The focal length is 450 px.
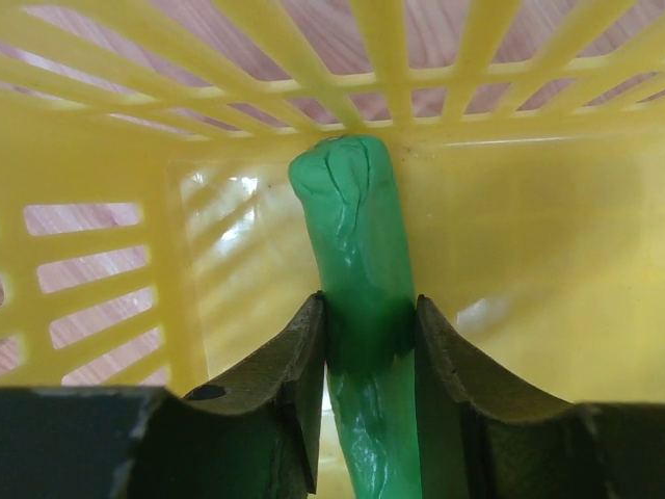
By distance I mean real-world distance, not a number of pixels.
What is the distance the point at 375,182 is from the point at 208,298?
80 mm

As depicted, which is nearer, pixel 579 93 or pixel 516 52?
pixel 579 93

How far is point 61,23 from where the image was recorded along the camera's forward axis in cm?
16.0

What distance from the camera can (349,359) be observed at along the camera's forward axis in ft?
0.434

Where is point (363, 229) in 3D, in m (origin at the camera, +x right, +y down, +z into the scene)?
(0.009, -0.006, 0.128)

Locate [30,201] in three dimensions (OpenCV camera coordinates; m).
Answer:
(-0.071, -0.011, 0.113)

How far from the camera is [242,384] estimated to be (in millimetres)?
81

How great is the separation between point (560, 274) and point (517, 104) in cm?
6.5

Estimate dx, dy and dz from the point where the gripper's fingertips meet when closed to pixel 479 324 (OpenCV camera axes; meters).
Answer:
(0.040, 0.008, 0.009)

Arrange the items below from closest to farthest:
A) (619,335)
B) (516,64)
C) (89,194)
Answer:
(516,64)
(89,194)
(619,335)

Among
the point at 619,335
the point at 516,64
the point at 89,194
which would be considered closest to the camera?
the point at 516,64

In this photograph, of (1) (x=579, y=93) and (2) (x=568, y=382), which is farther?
(2) (x=568, y=382)

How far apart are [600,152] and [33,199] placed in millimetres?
161

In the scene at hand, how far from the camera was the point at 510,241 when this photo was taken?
15.0cm

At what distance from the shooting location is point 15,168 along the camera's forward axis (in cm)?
10.9

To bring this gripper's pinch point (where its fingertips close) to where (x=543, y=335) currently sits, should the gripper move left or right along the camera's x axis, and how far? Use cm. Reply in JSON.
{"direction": "right", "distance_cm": 6.3}

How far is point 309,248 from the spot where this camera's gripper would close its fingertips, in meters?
0.031

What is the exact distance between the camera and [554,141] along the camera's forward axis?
140 mm

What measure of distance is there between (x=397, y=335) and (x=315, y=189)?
4.9cm

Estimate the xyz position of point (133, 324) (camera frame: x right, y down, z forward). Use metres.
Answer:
(-0.061, 0.024, 0.145)

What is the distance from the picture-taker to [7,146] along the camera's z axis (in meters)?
0.106

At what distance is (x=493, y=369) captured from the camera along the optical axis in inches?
3.40

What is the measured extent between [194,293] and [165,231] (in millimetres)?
25

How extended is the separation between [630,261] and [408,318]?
0.081 meters

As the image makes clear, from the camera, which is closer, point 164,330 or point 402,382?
point 402,382

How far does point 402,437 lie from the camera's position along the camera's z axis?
134 millimetres

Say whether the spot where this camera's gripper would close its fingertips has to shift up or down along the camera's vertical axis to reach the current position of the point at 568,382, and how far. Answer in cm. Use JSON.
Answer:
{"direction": "down", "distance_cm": 3.0}
